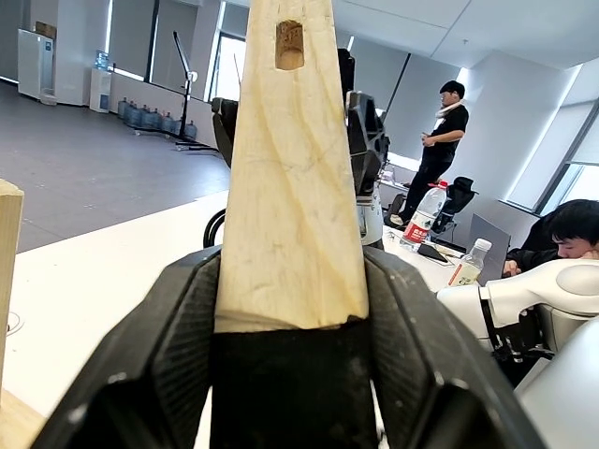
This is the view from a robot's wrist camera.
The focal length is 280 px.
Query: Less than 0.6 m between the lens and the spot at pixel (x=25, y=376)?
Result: Yes.
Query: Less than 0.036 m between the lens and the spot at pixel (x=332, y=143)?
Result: No.
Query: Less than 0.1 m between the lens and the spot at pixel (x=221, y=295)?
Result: Yes.
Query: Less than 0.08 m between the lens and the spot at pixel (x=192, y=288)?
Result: Yes.
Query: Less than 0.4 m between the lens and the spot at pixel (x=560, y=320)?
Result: Yes.
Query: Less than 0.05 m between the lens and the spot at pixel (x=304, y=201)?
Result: No.
